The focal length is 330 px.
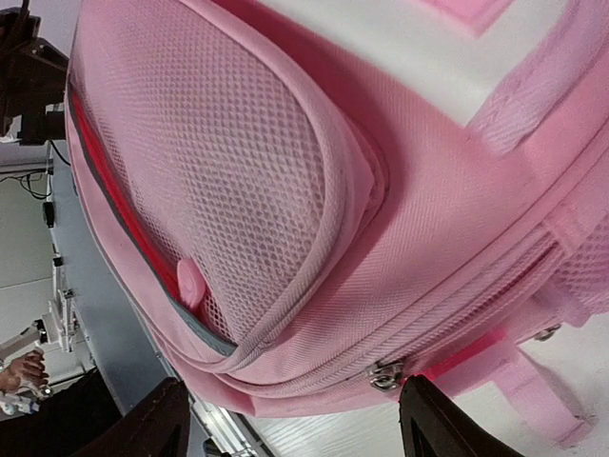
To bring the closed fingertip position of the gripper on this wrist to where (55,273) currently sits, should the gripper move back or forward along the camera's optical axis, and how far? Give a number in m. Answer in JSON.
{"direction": "forward", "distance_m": 0.717}

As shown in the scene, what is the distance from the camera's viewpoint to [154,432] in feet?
0.234

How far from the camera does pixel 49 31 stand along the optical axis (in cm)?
49.6

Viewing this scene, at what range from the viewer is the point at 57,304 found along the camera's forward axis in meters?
0.901

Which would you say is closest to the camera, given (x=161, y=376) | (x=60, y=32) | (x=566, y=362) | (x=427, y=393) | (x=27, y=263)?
(x=427, y=393)

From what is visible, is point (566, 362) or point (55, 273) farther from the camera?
point (55, 273)

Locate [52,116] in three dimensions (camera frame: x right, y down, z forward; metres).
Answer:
(-0.498, -0.229, 0.512)

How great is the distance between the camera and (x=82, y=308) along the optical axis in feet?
2.339

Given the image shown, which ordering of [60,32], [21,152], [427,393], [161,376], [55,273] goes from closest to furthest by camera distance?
1. [427,393]
2. [161,376]
3. [60,32]
4. [21,152]
5. [55,273]

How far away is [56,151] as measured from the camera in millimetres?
702

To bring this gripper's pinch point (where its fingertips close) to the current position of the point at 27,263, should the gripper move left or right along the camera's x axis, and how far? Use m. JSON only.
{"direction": "left", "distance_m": 1.497}

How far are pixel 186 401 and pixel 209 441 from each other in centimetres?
38.3

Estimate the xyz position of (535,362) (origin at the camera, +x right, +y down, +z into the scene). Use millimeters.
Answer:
(142, 79, 149)

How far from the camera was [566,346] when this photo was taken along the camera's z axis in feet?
0.447

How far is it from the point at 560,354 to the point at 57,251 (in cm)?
114.4

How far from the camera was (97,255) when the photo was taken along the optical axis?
1.770 ft

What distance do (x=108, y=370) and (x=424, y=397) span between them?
0.825 metres

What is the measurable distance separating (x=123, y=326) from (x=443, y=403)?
565 millimetres

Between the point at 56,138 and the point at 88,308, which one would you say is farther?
the point at 88,308

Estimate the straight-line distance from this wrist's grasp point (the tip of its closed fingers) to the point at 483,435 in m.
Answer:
0.055

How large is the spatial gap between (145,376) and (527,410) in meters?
0.542

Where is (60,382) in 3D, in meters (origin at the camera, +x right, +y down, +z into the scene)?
(-2.510, 1.618, 2.582)

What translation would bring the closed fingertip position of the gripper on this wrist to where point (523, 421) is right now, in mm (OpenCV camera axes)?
(146, 74, 59)

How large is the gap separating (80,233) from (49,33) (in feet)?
1.551

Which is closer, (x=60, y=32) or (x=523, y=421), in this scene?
(x=523, y=421)

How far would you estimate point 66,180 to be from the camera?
65.4 centimetres

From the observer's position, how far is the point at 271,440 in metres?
0.313
